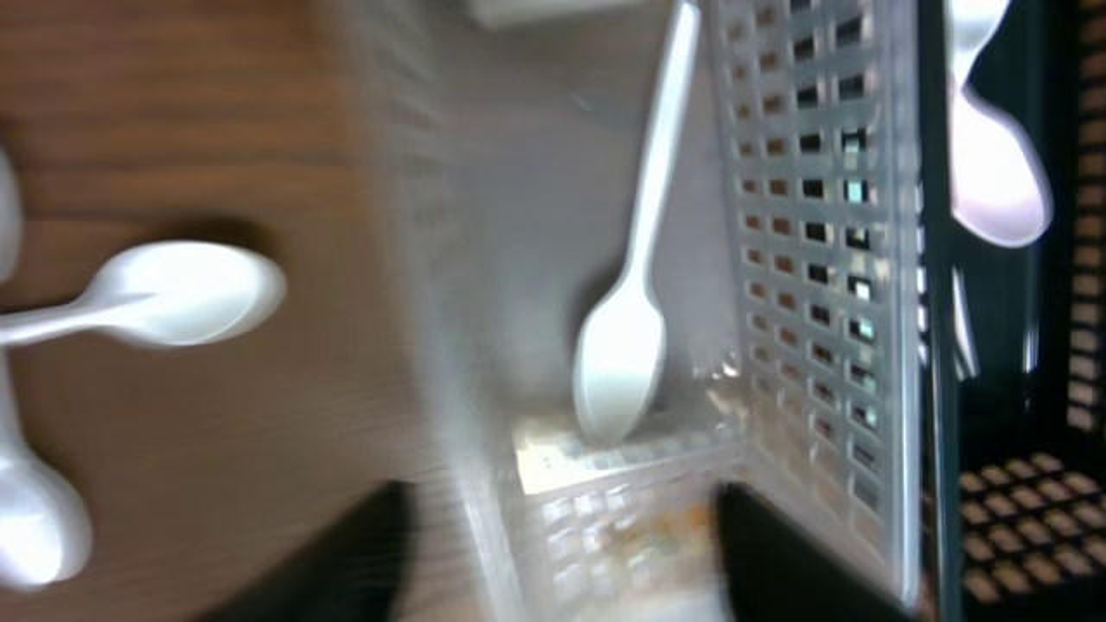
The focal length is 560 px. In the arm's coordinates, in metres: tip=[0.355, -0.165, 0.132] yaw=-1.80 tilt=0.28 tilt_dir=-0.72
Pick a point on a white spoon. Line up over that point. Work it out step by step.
White spoon: at (619, 348)
Spot straight below the gripper: (507, 325)
Error right in the picture ≈ 0.047 m
Error up in the picture ≈ -0.011 m
Picture right, in the arm's axes = (cos(yaw), sin(yaw)) = (cos(-1.80), sin(-1.80)) = (-0.227, -0.974)
Picture up, in the arm's axes = (-sin(yaw), cos(yaw)) = (0.974, -0.227)
Move = error right × picture right + error up × picture up = 0.047 × (-0.227, -0.974) + (-0.011) × (0.974, -0.227) = (-0.021, -0.043) m
Goal = tip + move = (0.355, -0.165) + (-0.021, -0.043) = (0.334, -0.208) m
Length of the move = √((-0.021)² + (-0.043)²) = 0.048 m
Already lined up (within 0.02 m)? 0.048 ≥ 0.02, so no
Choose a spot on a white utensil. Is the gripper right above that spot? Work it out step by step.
White utensil: at (178, 292)
Spot straight below the gripper: (507, 325)
Error right in the picture ≈ -0.120 m
Error up in the picture ≈ 0.017 m
Picture right, in the arm's axes = (cos(yaw), sin(yaw)) = (cos(-1.80), sin(-1.80)) = (-0.227, -0.974)
Picture up, in the arm's axes = (-sin(yaw), cos(yaw)) = (0.974, -0.227)
Move = error right × picture right + error up × picture up = -0.120 × (-0.227, -0.974) + 0.017 × (0.974, -0.227) = (0.044, 0.113) m
Goal = tip + move = (0.355, -0.165) + (0.044, 0.113) = (0.399, -0.052) m
Length of the move = √(0.044² + 0.113²) = 0.121 m
Lined up (within 0.02 m)? 0.121 ≥ 0.02, so no
